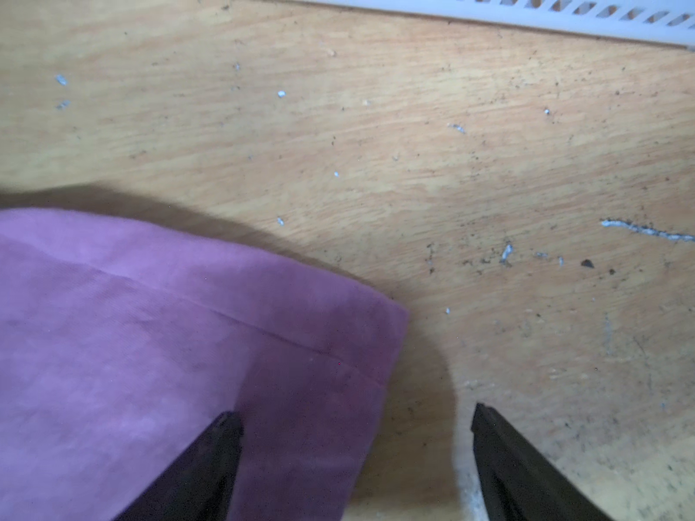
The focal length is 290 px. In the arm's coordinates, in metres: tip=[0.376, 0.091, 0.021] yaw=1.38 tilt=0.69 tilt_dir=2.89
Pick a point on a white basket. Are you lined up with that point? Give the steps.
White basket: at (639, 18)
Spot straight below the gripper: (347, 418)
Gap right in the picture ≈ 0.124 m
Gap up in the picture ≈ 0.151 m
Picture right, in the arm's axes = (cos(yaw), sin(yaw)) = (cos(1.38), sin(1.38)) = (0.190, 0.982)
Picture up, in the arm's axes = (-sin(yaw), cos(yaw)) = (-0.982, 0.190)
Move = gap right · picture right + gap up · picture up = 0.124 · (0.190, 0.982) + 0.151 · (-0.982, 0.190) = (-0.125, 0.150) m
Target = tip + move = (0.376, 0.091) + (-0.125, 0.150) = (0.251, 0.241) m
Distance to move = √((-0.125)² + 0.150²) = 0.195 m
Lined up (within 0.02 m)? 0.195 ≥ 0.02, so no
